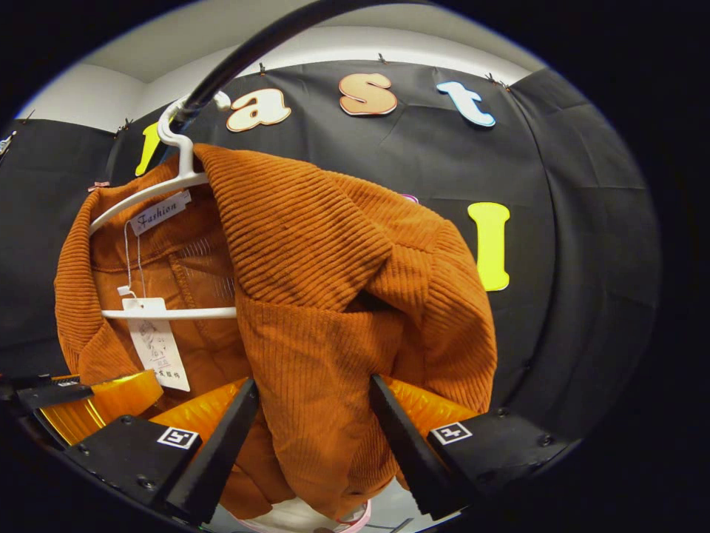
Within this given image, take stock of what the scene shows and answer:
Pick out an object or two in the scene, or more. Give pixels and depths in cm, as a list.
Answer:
- paper tag [156,348]: 12.7 cm

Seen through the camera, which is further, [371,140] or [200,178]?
[371,140]

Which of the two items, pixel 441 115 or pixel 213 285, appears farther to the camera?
pixel 441 115

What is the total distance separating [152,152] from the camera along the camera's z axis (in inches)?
21.59

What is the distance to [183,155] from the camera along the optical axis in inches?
4.24

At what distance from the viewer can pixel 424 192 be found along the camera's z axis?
61.6 centimetres

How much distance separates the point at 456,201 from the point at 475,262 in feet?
0.651

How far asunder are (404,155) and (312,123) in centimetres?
30.3

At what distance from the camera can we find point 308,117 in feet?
1.983

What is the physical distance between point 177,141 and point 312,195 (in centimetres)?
10.8

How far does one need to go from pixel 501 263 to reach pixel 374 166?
1.610ft

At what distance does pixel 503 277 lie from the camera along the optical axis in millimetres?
615

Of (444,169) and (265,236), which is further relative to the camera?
(444,169)

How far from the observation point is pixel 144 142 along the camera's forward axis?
1.761ft

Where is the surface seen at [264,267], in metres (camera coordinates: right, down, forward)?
(-0.041, 0.000, 0.102)

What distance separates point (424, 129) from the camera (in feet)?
2.008

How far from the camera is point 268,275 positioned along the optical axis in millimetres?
103

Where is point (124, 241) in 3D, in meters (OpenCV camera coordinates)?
(-0.176, -0.025, 0.116)
